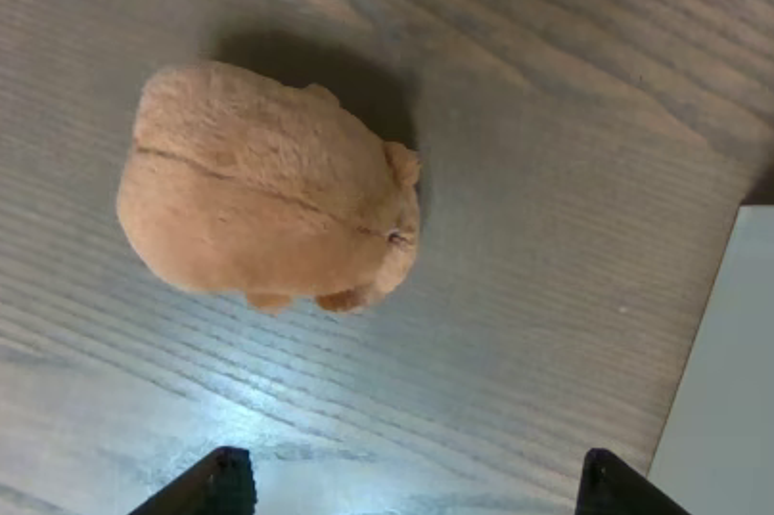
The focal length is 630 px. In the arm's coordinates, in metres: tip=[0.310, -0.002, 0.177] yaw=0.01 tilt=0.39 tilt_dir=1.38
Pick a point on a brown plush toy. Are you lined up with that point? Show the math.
Brown plush toy: at (267, 205)
Going straight down, the gripper lands at: (367, 304)
Gap right in the picture: about -0.033 m
Gap up in the picture: about 0.042 m
Picture right, in the arm's axes = (cos(yaw), sin(yaw)) = (cos(0.01), sin(0.01)) = (1.000, 0.010)
Picture up, in the arm's axes = (-sin(yaw), cos(yaw)) = (-0.010, 1.000)
Move = gap right * picture right + gap up * picture up = -0.033 * (1.000, 0.010) + 0.042 * (-0.010, 1.000) = (-0.033, 0.042) m
Goal = tip + move = (0.310, -0.002) + (-0.033, 0.042) = (0.277, 0.040) m
Length of the move = sqrt((-0.033)^2 + 0.042^2) = 0.053 m
Lined up (within 0.02 m)? 0.053 >= 0.02, so no
